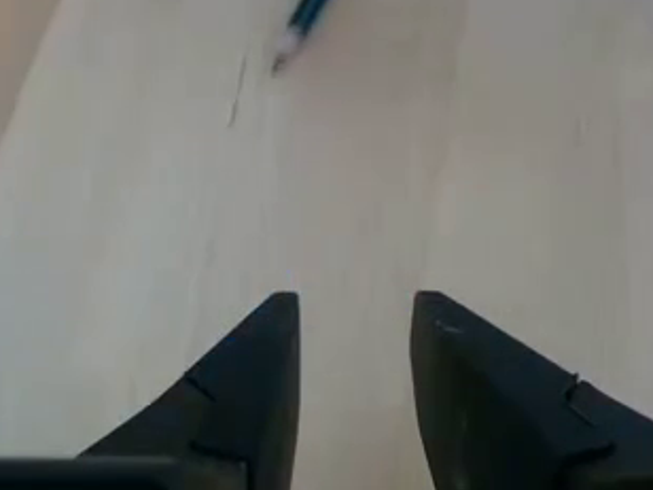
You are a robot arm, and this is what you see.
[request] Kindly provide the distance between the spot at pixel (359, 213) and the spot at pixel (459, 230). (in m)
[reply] 0.028m
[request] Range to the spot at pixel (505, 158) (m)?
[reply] 0.200m
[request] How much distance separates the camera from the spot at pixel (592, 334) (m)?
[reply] 0.181m
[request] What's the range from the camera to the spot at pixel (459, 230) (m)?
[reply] 0.194m
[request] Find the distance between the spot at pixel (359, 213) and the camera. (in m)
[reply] 0.198m
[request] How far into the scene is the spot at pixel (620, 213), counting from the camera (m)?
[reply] 0.192m
